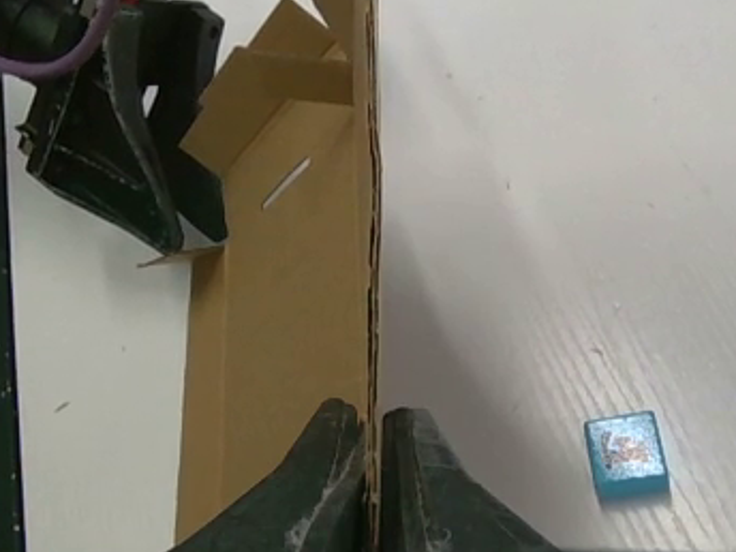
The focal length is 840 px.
[INFO] point x=244, y=71 observed depth: 385 mm.
[INFO] distance point x=420, y=463 to point x=167, y=471: 339 mm.
[INFO] point x=450, y=473/point x=593, y=324 farther from lens: Point x=593, y=324.
[INFO] point x=420, y=463 camera range: 108 mm.
